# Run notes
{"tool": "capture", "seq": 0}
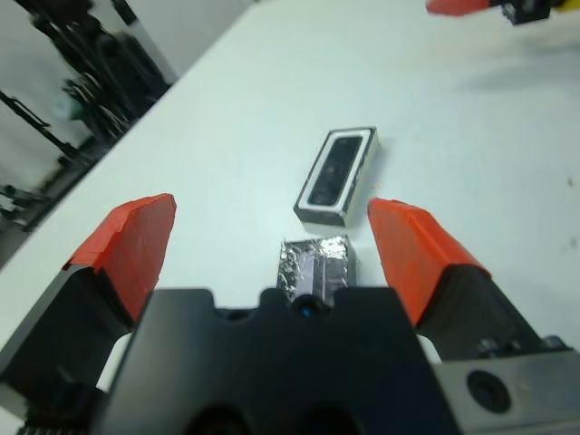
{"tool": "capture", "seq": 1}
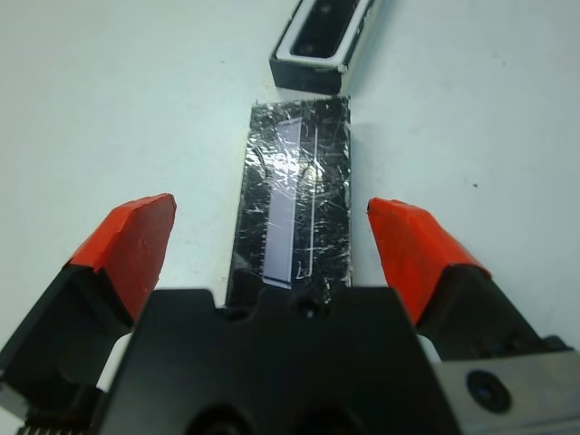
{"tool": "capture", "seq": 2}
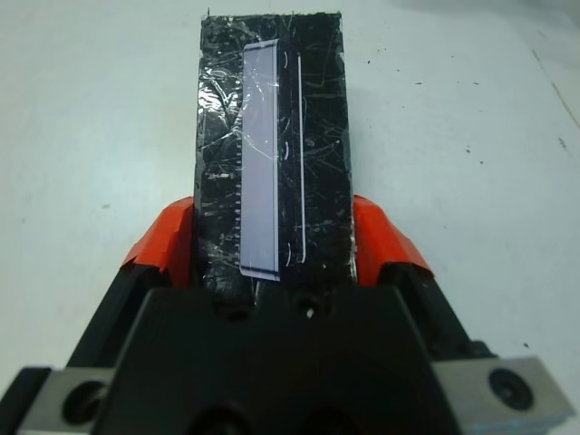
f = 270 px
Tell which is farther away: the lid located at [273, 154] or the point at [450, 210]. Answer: the point at [450, 210]
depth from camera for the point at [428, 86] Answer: 6.3 in
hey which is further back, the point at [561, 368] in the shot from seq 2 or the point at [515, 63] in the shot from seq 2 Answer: the point at [515, 63] in the shot from seq 2
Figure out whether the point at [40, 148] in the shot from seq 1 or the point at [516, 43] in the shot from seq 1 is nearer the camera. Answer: the point at [516, 43] in the shot from seq 1
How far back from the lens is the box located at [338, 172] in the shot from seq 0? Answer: 9.4 in
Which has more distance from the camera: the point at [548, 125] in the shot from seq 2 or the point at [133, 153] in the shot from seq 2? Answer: the point at [548, 125] in the shot from seq 2
